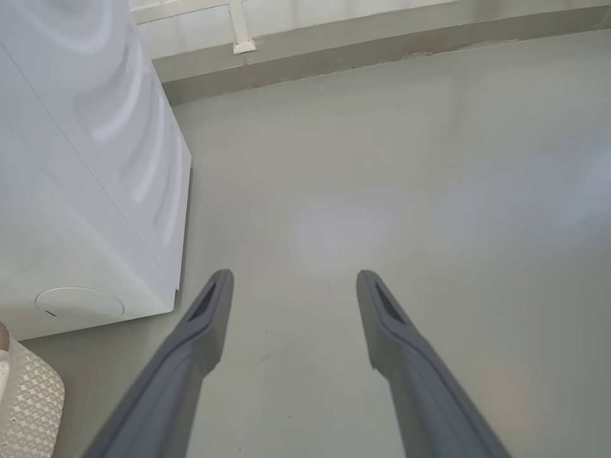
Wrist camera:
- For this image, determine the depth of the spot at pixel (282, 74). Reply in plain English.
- I'd say 85.6 cm.
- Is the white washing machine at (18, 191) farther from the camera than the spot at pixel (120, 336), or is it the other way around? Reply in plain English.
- The more distant is the spot at pixel (120, 336).
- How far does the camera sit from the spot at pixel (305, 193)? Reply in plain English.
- Its depth is about 57.7 cm.
